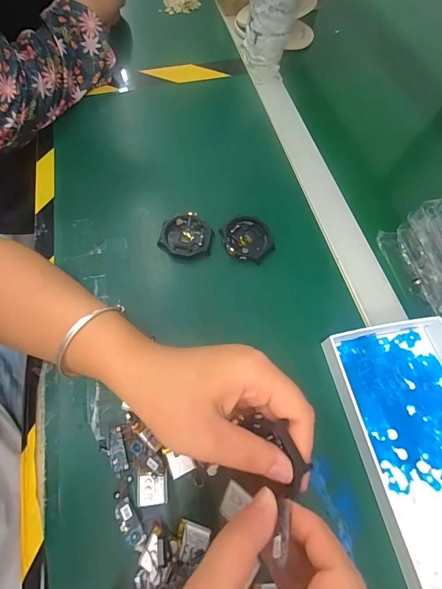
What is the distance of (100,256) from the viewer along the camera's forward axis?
13.34 inches

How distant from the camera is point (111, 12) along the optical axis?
0.448 meters

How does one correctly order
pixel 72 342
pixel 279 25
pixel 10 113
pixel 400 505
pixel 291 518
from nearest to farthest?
pixel 291 518 → pixel 72 342 → pixel 400 505 → pixel 10 113 → pixel 279 25

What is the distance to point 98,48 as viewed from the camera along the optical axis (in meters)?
0.396

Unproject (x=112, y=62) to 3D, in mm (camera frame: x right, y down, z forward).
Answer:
(-152, -326, 414)

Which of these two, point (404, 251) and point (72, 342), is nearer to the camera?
point (72, 342)

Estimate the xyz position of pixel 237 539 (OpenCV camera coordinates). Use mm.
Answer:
(5, 116, 192)

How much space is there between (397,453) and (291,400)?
135mm

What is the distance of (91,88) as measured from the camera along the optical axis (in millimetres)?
416

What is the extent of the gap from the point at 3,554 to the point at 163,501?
0.181m

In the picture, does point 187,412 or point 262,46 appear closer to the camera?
point 187,412

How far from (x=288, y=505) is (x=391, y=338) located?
18.8 centimetres

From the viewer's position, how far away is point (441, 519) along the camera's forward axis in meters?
0.288

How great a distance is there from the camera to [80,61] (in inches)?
15.40

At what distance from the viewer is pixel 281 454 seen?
218 mm

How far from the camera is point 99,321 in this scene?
23.9cm

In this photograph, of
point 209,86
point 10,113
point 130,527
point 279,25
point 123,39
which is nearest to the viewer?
point 130,527

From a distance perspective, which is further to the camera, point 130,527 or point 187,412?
point 130,527

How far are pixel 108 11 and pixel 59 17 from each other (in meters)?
0.124

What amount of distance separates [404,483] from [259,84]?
471 millimetres

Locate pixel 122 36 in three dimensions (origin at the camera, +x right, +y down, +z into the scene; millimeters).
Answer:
(-180, -468, 530)

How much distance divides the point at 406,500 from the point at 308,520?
13.2 centimetres

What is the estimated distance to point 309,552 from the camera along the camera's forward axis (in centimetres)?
19.0
